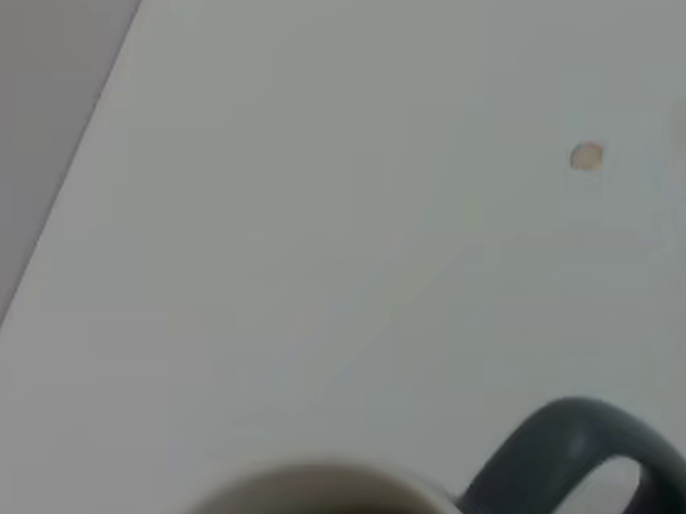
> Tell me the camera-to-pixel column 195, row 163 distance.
453 mm.
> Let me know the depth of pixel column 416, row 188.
413 mm.
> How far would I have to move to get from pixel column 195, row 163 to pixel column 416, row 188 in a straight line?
76 mm.
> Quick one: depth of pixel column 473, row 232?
399 mm.
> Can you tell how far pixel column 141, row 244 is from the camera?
444 mm.
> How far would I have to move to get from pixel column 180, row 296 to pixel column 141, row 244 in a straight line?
26 mm.
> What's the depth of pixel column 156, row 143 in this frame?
464 mm.
